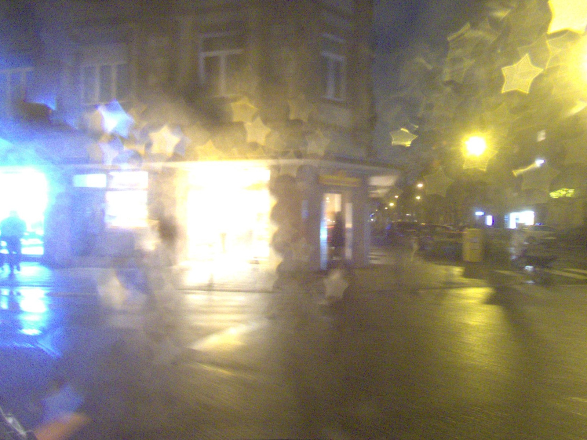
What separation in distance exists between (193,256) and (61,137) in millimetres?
5876

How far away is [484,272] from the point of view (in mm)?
11848

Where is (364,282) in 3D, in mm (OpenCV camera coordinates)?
(1805, 1542, 9393)

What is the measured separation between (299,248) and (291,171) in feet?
7.00

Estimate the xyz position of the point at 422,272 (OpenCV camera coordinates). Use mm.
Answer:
(3887, 1543, 11101)

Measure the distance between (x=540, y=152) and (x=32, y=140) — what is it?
161 ft

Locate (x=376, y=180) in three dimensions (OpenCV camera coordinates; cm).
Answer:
(306, -141, 1356)

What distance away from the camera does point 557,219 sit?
131ft

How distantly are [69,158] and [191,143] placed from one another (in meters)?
4.38

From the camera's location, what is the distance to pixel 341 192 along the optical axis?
1157cm

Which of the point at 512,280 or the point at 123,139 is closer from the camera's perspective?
the point at 512,280

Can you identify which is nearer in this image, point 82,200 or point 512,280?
point 512,280

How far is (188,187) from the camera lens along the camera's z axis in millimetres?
11757

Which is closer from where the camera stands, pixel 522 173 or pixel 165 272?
pixel 165 272

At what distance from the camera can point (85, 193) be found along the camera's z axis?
460 inches

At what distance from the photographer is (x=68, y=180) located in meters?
11.8

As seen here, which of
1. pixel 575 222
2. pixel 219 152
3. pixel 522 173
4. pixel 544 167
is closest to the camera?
pixel 219 152

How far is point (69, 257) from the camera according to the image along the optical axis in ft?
38.7

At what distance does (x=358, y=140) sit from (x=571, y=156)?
36.9 metres

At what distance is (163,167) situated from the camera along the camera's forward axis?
10724 millimetres

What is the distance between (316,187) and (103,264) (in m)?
7.15

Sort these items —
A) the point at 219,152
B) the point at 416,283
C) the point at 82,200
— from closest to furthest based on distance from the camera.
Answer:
the point at 416,283 → the point at 219,152 → the point at 82,200

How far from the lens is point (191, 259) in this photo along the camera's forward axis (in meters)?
11.8
